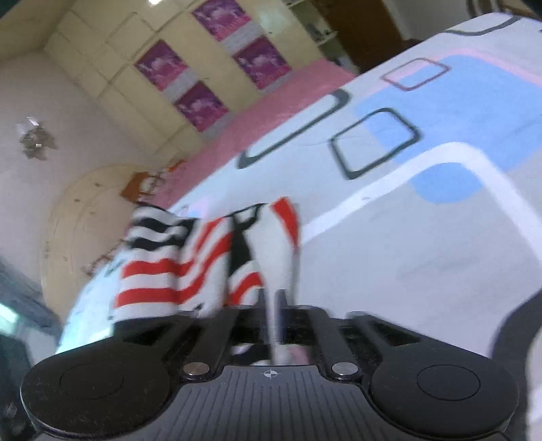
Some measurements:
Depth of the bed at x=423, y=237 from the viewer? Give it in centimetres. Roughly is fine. 17 cm.
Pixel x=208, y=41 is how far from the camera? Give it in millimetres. 1756 mm.
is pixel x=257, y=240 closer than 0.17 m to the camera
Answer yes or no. No.
